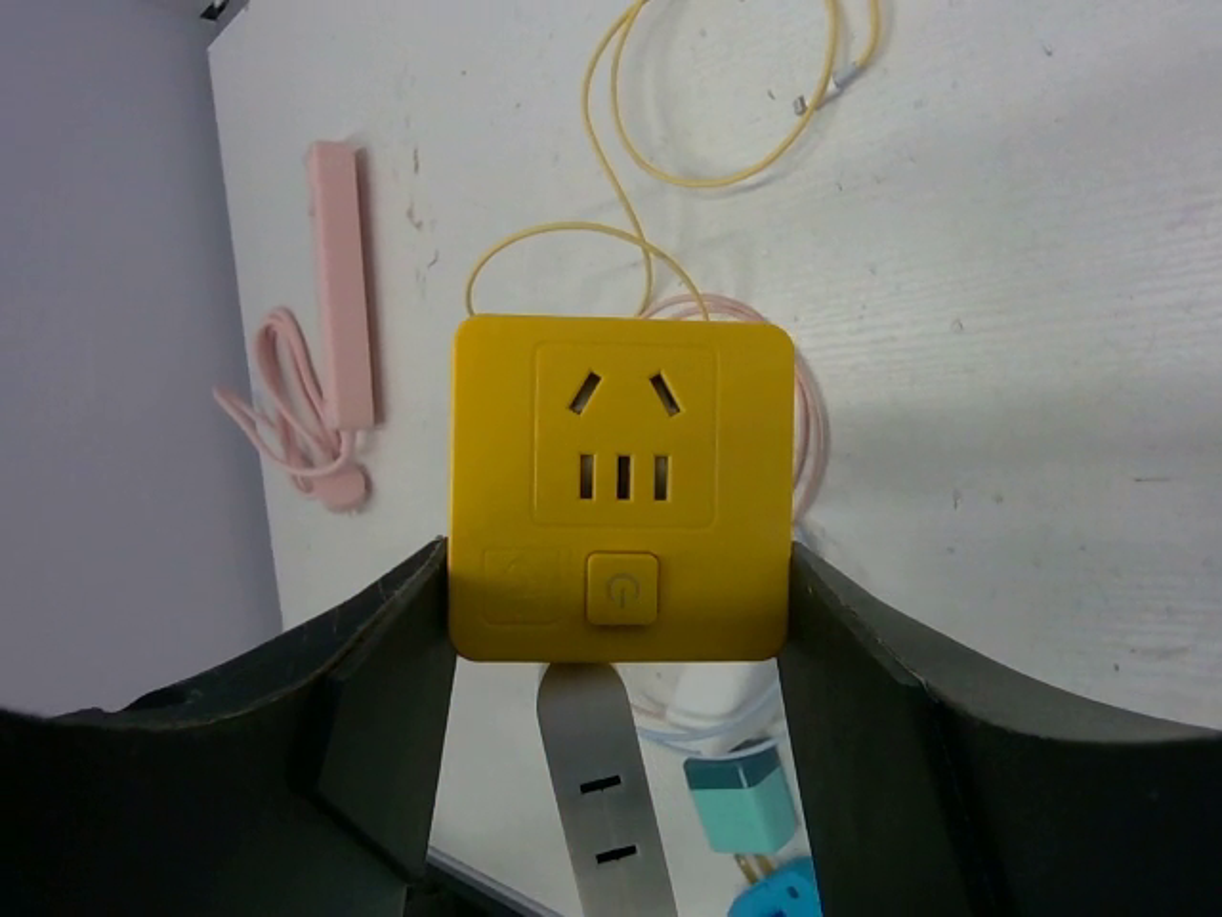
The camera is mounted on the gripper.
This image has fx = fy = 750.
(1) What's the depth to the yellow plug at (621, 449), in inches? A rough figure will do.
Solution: It's 5 in away.
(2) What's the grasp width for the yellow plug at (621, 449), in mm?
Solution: Close to 57 mm.
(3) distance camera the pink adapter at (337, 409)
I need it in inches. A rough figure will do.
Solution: About 21 in.
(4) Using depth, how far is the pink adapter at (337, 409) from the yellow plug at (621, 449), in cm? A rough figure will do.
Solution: Around 45 cm.
